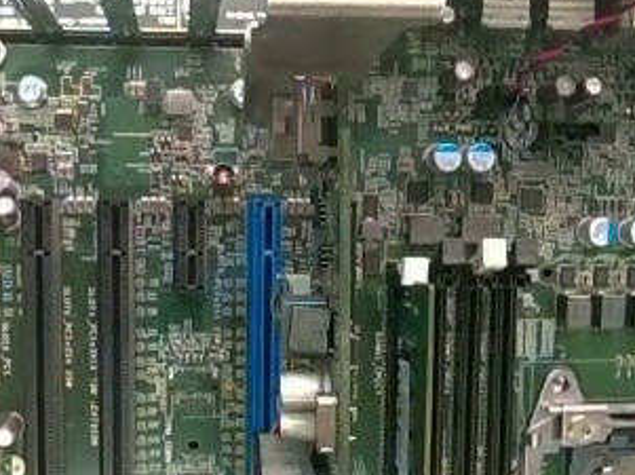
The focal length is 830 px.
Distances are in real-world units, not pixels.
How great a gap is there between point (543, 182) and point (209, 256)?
98 millimetres

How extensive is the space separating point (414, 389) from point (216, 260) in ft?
0.212

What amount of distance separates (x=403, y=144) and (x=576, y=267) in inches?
2.45

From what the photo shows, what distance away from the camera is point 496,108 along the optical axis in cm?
24.2

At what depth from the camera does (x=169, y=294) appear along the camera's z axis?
0.229 meters

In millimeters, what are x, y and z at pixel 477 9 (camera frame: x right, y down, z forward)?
(43, -62, 235)

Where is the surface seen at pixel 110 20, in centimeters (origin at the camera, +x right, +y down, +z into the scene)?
(-5.1, -5.4, 20.5)

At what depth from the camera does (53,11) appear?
7.89 inches

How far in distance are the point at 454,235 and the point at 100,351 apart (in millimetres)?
105

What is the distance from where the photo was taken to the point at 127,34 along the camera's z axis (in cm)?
21.9

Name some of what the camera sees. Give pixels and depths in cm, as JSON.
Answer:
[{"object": "motherboard", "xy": [190, 150], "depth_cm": 23.0}]

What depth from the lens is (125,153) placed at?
227 mm

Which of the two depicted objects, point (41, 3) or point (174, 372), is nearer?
point (41, 3)

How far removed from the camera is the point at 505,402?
0.793ft

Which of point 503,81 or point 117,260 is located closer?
point 117,260

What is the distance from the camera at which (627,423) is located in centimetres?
24.7

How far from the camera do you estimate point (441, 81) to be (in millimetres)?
238

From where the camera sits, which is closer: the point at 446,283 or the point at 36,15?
the point at 36,15
